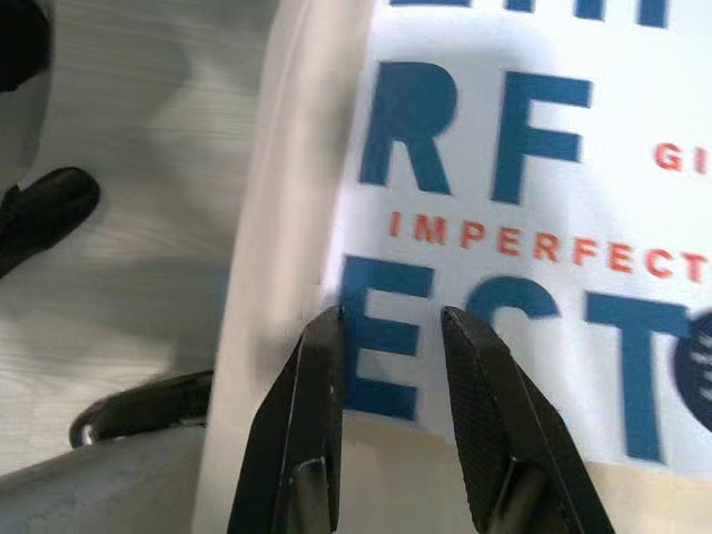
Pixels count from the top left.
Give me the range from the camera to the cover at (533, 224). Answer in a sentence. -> The camera is 115 mm from the cover at (533, 224).
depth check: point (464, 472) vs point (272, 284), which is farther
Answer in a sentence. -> Point (272, 284) is more distant.
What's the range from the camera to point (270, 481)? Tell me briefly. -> Roughly 64 mm.
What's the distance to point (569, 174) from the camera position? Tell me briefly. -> Depth: 116 mm.
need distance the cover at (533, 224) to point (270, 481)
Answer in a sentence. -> They're about 86 mm apart.
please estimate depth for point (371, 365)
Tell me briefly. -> Looks like 111 mm.
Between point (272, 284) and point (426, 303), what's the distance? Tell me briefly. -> Close to 41 mm.
